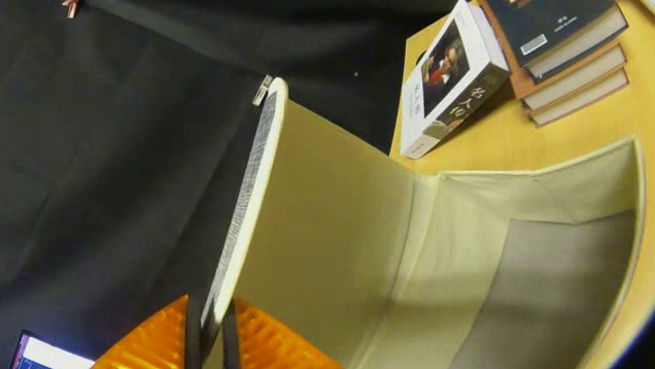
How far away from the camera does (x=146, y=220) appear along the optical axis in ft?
2.605

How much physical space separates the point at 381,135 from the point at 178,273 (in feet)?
2.441

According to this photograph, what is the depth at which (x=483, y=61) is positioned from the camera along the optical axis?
1.201ft

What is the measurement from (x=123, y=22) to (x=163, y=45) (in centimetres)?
18.6

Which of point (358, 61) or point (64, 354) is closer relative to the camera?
point (64, 354)

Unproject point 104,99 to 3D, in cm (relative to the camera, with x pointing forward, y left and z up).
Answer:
(77.9, 62.0, 28.0)

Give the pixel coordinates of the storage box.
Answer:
(535,262)

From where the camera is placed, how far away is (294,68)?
968mm

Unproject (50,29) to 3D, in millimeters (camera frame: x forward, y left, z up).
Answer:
(713, 856, 593)

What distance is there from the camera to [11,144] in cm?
62.8

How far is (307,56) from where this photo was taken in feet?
3.001

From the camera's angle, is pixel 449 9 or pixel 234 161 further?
pixel 234 161

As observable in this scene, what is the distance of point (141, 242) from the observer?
778 mm

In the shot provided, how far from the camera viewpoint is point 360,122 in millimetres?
1028

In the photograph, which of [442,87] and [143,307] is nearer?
[442,87]

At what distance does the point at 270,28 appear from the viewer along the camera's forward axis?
84.9 cm

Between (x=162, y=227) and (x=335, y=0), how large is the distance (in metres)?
0.806

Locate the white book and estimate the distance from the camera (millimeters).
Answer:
(447,76), 467 millimeters

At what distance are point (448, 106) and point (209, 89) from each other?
73.9 cm
